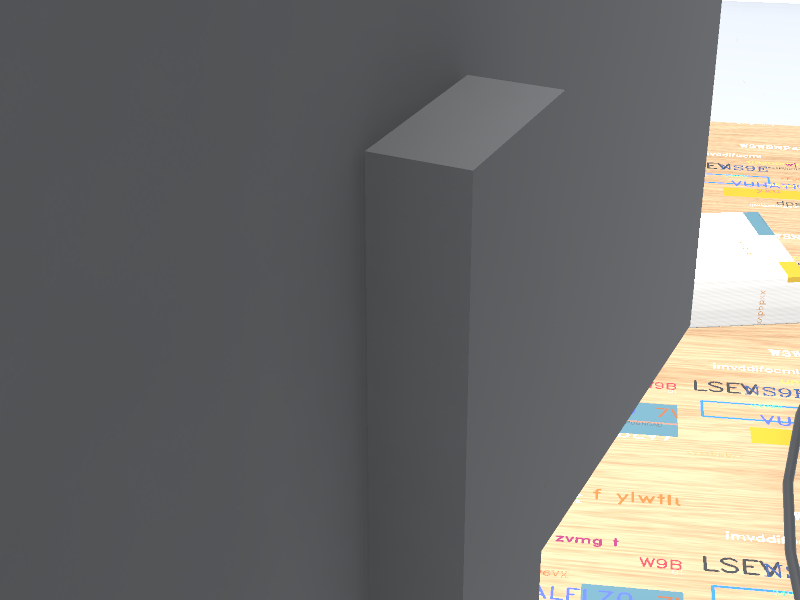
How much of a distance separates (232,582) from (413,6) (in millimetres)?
130

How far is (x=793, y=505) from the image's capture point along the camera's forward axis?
2.264 feet

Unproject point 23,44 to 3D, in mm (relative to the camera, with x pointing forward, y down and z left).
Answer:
(220, -36, 54)

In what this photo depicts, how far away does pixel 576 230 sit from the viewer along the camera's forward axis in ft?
1.587

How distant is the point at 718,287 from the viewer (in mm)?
837

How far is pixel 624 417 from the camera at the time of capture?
1.935ft

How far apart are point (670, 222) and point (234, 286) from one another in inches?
13.18

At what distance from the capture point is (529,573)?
41.6cm

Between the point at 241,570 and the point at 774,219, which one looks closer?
the point at 241,570

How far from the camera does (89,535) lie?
26.1cm

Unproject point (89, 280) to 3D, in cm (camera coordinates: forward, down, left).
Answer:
(24.6, -0.3, 5.0)

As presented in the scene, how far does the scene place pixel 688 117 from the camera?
587 millimetres

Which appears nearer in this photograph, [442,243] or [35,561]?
[35,561]

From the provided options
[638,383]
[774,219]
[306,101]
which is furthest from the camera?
[774,219]

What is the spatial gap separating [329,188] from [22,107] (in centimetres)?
10.4

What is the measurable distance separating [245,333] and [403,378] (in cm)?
6.0

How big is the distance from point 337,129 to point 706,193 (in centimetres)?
73.2

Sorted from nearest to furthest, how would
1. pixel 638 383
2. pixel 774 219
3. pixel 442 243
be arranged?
pixel 442 243
pixel 638 383
pixel 774 219

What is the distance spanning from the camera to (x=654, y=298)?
596 millimetres

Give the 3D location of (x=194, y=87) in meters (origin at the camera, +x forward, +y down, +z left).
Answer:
(0.263, -0.036, 0.035)

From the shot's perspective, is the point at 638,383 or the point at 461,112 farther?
the point at 638,383

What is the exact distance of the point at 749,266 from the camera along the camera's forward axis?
33.41 inches

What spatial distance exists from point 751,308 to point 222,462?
1.941 feet
